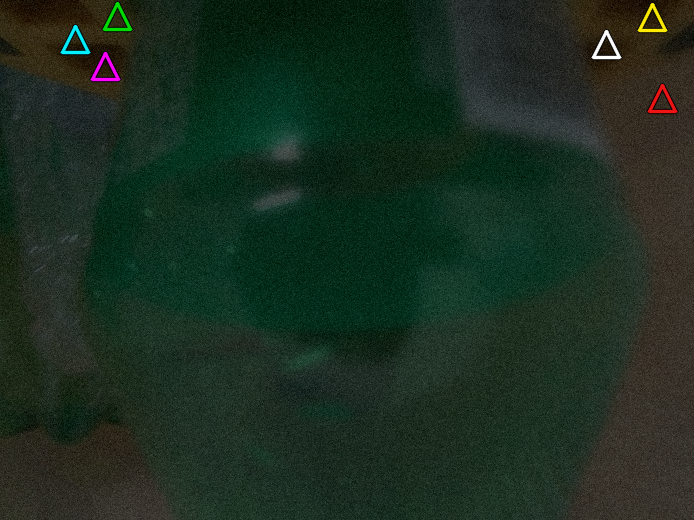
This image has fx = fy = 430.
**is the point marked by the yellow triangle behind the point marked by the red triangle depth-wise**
Nope

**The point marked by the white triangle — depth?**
67 mm

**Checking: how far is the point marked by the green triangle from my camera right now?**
54 mm

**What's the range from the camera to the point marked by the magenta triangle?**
70 mm

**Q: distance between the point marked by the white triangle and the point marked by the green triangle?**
72 mm

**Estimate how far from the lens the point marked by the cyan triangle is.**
58 mm

